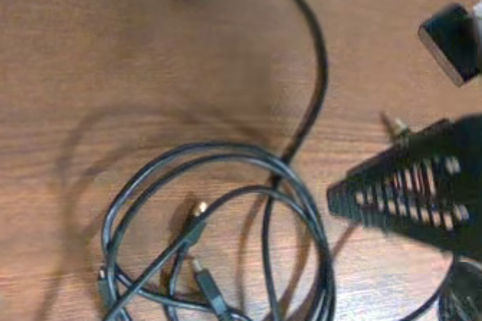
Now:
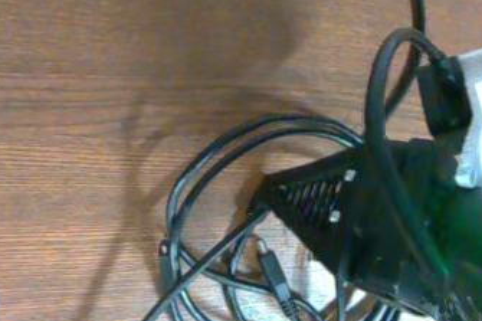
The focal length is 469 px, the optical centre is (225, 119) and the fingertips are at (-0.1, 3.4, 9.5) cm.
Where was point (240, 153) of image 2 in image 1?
[169, 180]
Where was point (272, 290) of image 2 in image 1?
[209, 305]
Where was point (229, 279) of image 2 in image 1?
[168, 299]
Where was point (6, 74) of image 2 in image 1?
out of view
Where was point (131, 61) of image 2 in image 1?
[62, 107]
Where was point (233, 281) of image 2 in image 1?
[173, 300]
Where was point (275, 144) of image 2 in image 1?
[201, 171]
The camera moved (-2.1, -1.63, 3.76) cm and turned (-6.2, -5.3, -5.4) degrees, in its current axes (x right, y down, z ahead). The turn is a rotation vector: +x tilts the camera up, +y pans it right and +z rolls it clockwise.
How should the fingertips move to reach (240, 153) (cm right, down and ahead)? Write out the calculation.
In image 1: (169, 180)
Lens distortion: small
With the camera's turn undone = (169, 180) rotated by (6.2, 5.3, 5.4) degrees = (210, 125)
Parallax in x = 210 - 240 = -30 px
Pixels from centre = 210 - 225 = -15 px
Depth = (focal length × move right - pixels from centre × move ahead) / parallax = (469 × (-2.1) - (-15) × 3.76) / (-30) = (-984.9 - (-56.4)) / (-30) = -928.5 / (-30) = 30.9 cm
Right of the camera = (x - centre x) × depth / focal length = (240 - 225) × 30.9 / 469 = 1.0 cm
Down from the camera = (y - centre y) × depth / focal length = (153 - 119) × 30.9 / 469 = 2.2 cm
Offset = (right, down, depth) - fingertips = (1.0, 2.2, 30.9) - (-0.1, 3.4, 9.5) = (1.1, -1.2, 21.4) cm
Is that point where the fingertips would close? no
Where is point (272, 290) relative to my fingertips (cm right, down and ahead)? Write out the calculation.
In image 1: (209, 305)
Lens distortion: small
With the camera's turn undone = (209, 305) rotated by (6.2, 5.3, 5.4) degrees = (238, 248)
Parallax in y = 248 - 290 = -42 px
Pixels from centre = 248 - 119 = 129 px
Depth = (focal length × move down - pixels from centre × move ahead) / parallax = (469 × (-1.63) - 129 × 3.76) / (-42) = (-764.47 - 485.04) / (-42) = -1249.51 / (-42) = 29.8 cm
Right of the camera = (x - centre x) × depth / focal length = (272 - 225) × 29.8 / 469 = 3.0 cm
Down from the camera = (y - centre y) × depth / focal length = (290 - 119) × 29.8 / 469 = 10.9 cm
Offset = (right, down, depth) - fingertips = (3.0, 10.9, 29.8) - (-0.1, 3.4, 9.5) = (3.1, 7.5, 20.3) cm
Is that point where the fingertips would close? no
